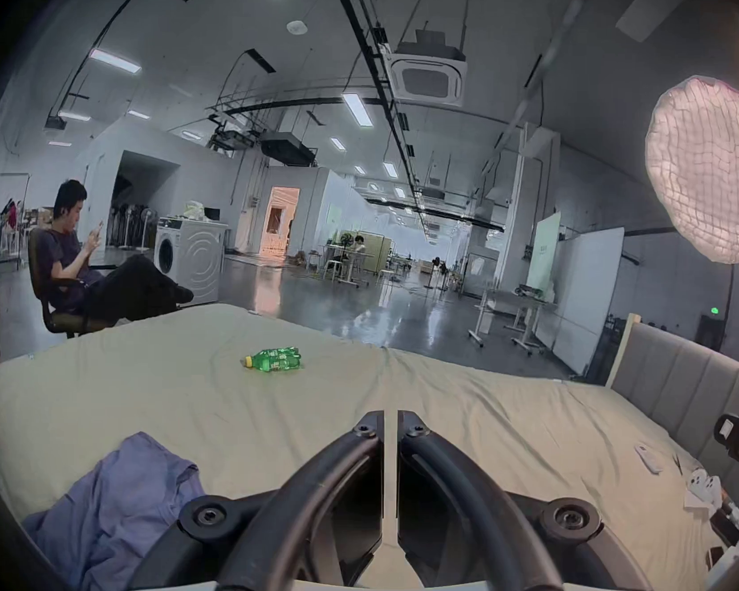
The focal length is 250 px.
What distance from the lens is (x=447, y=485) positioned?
56 millimetres

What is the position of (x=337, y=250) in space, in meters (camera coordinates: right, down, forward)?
(-0.839, -1.154, 6.463)

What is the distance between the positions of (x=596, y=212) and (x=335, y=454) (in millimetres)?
8644

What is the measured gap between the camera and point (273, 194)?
699.2 centimetres

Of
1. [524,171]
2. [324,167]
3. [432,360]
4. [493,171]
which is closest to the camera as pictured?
[432,360]

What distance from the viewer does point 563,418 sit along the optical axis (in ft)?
1.864

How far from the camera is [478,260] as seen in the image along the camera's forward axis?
6569mm

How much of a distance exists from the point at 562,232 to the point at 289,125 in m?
7.216

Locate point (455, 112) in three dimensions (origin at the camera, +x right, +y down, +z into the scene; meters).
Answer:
(2.024, -4.569, 4.979)

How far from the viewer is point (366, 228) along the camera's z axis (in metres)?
7.272

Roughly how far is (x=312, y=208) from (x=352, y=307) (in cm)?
431.7

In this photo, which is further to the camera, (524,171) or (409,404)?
(524,171)

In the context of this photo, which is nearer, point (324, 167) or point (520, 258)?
point (520, 258)

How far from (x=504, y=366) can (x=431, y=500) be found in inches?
107.45

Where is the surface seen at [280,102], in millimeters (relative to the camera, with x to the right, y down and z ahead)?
(-2007, -4185, 4281)

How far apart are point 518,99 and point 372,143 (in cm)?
418.0

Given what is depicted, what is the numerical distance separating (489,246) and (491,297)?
433.2 centimetres

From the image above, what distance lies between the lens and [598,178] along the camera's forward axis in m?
4.641

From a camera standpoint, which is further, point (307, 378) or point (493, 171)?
point (493, 171)

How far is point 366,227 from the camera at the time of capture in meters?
7.257

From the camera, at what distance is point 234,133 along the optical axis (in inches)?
214.89

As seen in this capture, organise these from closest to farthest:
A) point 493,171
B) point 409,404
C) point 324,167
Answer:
1. point 409,404
2. point 493,171
3. point 324,167

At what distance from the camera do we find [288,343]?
2.821 ft
